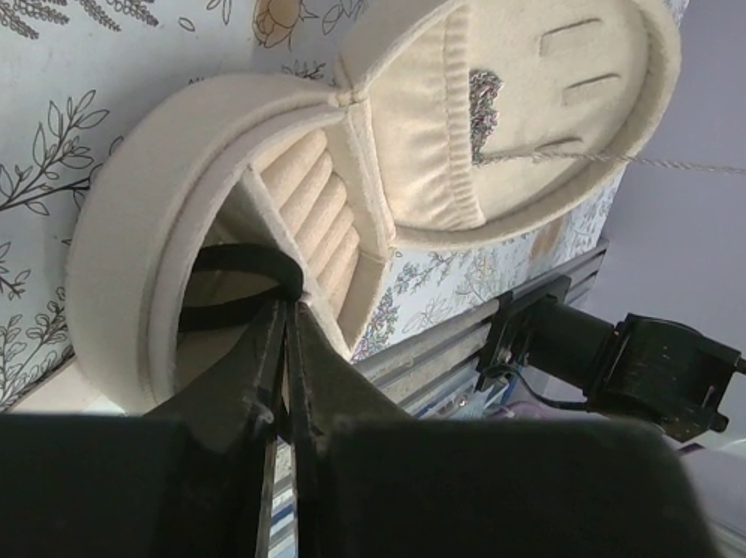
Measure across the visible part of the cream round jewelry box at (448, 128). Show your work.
Physical span ≈ 16.3 cm
Edges: (68, 322), (670, 15)
Span in the image = √((670 - 68)² + (322 - 15)²) = 676 px
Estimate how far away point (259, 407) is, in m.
0.082
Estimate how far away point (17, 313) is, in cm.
13.2
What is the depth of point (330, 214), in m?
0.171
